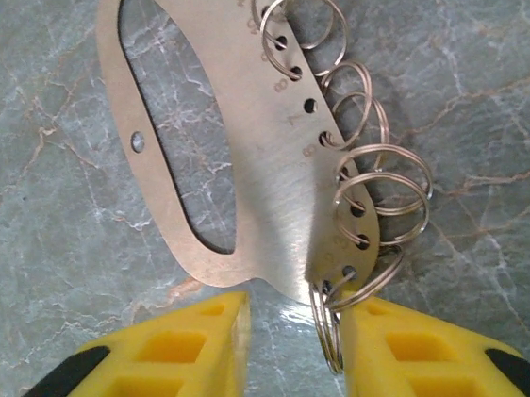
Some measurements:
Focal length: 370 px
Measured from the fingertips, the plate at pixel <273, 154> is 0.044m away.
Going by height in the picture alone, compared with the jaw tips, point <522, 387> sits lower.
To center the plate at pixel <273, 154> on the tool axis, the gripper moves 0.007m left and 0.028m up.
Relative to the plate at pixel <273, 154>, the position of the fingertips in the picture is lower.
